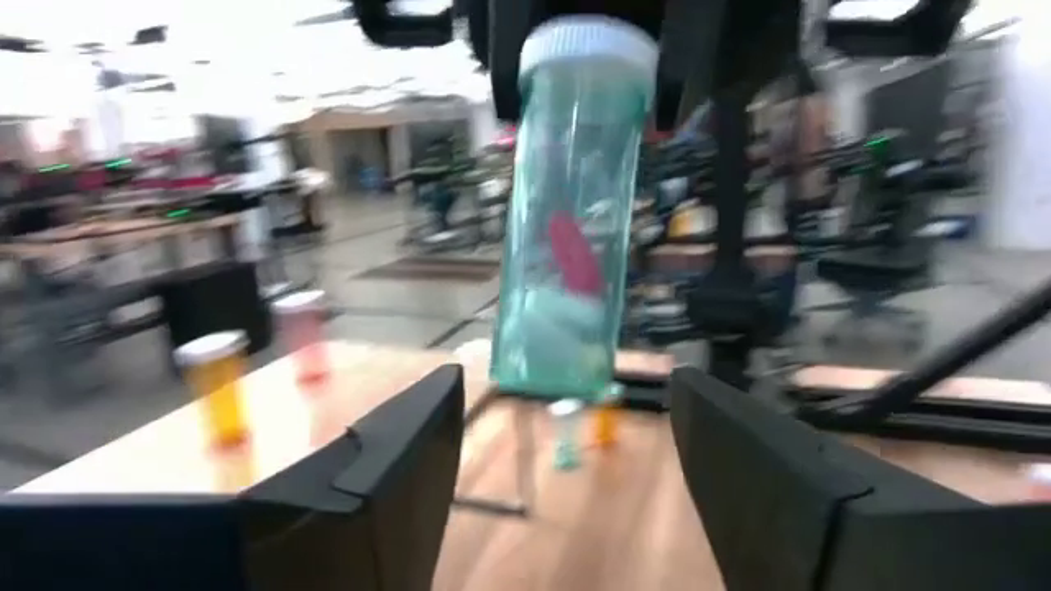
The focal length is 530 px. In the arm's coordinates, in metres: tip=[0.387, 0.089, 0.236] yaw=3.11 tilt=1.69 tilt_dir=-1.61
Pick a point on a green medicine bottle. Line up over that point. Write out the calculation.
Green medicine bottle: at (573, 247)
Where the gripper would land: (578, 392)
Offset right in the picture ≈ 0.000 m
Offset up in the picture ≈ 0.002 m
Picture right, in the arm's axes = (cos(yaw), sin(yaw)) = (cos(3.11), sin(3.11)) = (-1.000, 0.032)
Picture up, in the arm's axes = (-sin(yaw), cos(yaw)) = (-0.032, -1.000)
Move = offset right × picture right + offset up × picture up = 0.000 × (-1.000, 0.032) + 0.002 × (-0.032, -1.000) = (0.000, -0.002) m
Goal = tip + move = (0.387, 0.089) + (0.000, -0.002) = (0.387, 0.087) m
Distance to move = √(0.000² + (-0.002)²) = 0.002 m
Lined up before moving (within 0.02 m)? 0.002 < 0.02, so yes
